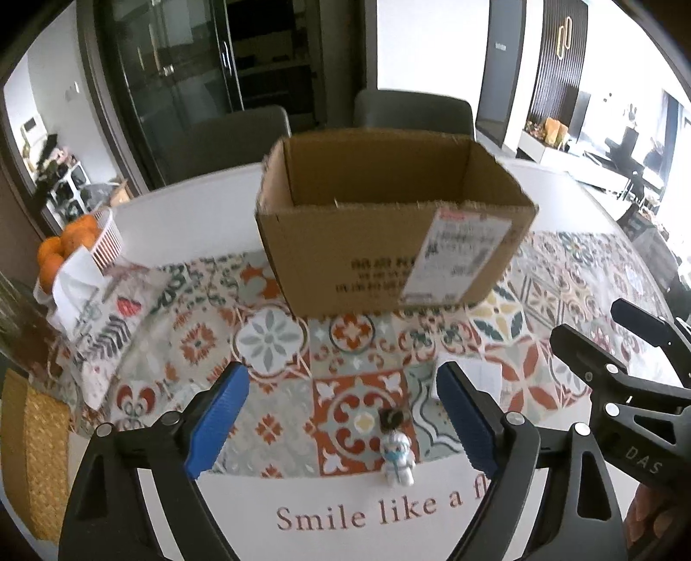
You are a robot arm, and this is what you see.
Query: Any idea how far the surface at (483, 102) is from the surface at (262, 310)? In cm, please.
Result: 399.6 cm.
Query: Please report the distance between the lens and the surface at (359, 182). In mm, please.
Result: 314 mm.
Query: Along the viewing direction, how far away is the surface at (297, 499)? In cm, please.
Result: 18.9 cm.
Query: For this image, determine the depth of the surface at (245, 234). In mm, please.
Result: 395 mm.
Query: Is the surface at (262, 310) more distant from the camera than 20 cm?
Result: Yes.
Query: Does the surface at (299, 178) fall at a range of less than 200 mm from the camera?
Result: No.
